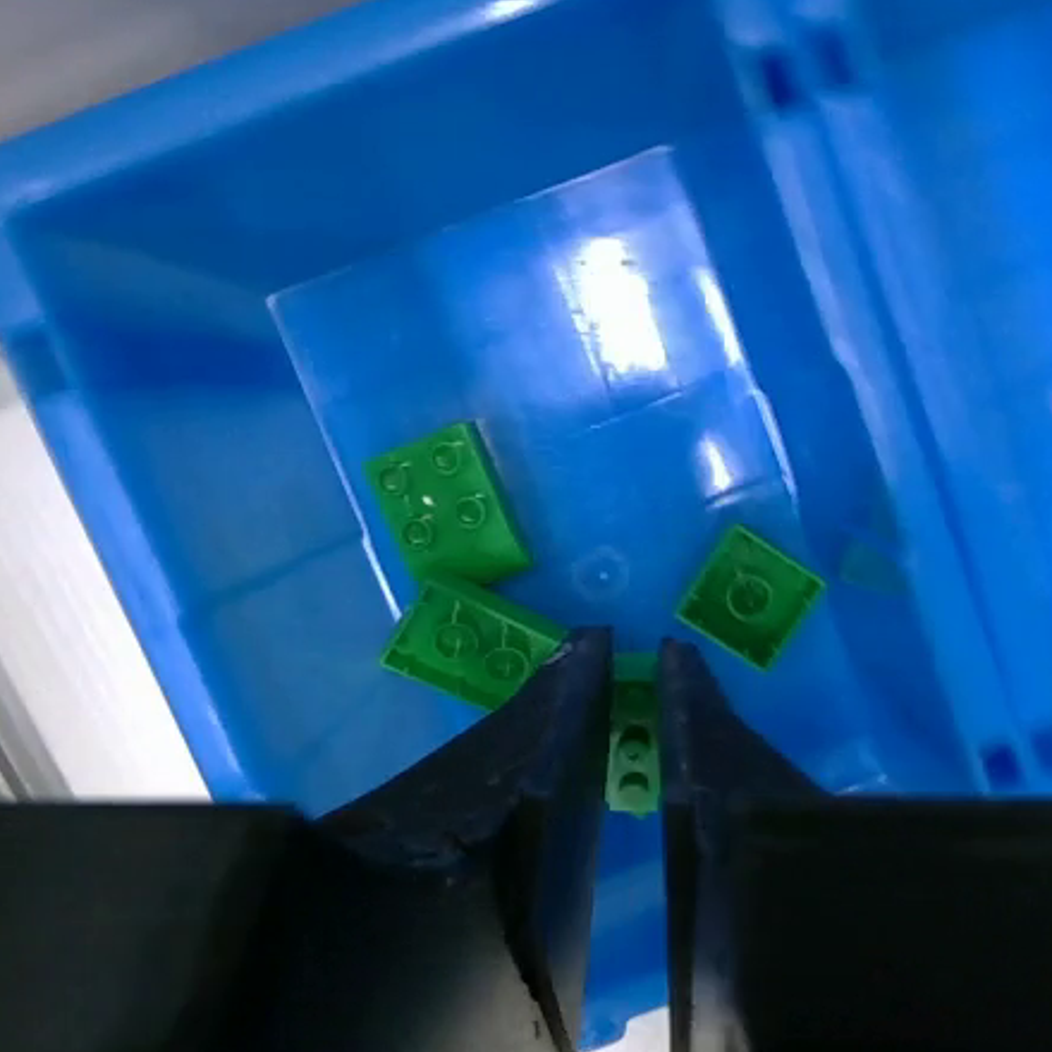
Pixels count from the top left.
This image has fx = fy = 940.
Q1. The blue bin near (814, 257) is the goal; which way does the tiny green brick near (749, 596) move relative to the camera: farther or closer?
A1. closer

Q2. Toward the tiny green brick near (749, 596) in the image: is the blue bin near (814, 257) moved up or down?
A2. down

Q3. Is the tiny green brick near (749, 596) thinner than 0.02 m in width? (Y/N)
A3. N

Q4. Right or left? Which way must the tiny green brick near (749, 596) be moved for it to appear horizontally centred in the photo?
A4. left

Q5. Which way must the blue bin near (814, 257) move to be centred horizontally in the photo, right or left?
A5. left

